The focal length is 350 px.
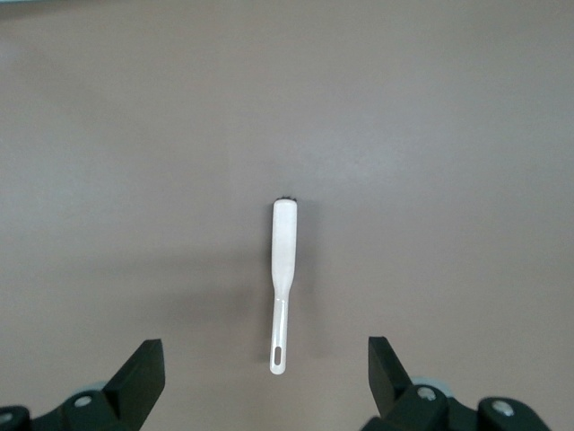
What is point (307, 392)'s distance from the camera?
24.65 inches

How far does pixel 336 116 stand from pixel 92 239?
48.7 centimetres

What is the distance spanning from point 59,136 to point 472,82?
0.73 m

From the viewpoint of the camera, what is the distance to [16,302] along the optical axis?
632 mm

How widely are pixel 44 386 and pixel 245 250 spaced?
1.496 feet

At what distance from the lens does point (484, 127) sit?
23.31 inches

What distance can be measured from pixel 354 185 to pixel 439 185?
0.15m

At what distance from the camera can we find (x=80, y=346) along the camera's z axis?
63.3 cm

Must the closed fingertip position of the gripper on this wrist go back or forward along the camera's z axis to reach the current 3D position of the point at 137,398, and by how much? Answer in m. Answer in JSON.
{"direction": "back", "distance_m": 0.041}

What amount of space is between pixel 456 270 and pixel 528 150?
0.791 ft

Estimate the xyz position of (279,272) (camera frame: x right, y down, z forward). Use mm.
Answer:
(-16, 91, 568)

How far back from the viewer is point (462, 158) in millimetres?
596

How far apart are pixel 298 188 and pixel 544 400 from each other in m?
0.58

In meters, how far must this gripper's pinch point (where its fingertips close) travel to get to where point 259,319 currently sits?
0.47

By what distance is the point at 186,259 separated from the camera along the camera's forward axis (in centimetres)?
61.9

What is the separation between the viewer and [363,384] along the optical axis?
0.62 meters

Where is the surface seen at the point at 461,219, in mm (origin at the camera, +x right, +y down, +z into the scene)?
(300, 5, 601)

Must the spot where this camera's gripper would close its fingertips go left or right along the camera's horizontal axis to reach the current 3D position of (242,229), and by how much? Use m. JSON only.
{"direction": "left", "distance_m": 0.071}

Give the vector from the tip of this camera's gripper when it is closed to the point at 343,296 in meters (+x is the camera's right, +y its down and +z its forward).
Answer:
(0.108, 0.081, 0.450)

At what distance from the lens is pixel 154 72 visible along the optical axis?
0.60 metres

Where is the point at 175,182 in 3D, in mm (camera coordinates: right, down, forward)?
(-201, -60, 613)

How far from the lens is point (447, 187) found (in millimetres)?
599
